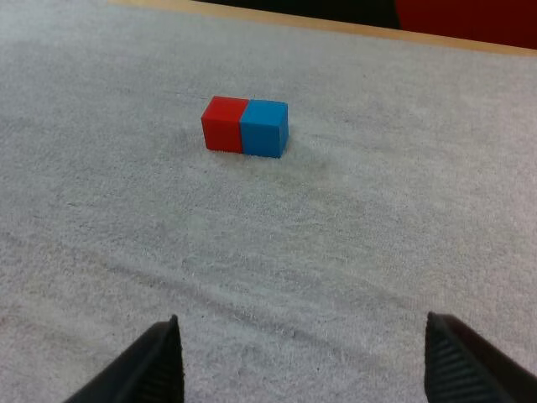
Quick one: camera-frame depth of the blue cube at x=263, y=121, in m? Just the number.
0.494
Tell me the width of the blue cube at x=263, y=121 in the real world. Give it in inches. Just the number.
1.9
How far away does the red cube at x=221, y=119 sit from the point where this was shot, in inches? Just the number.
19.7
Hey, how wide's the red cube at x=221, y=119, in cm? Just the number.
3.8
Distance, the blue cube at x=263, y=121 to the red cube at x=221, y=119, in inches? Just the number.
1.7
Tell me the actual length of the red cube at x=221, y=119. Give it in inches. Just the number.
2.1
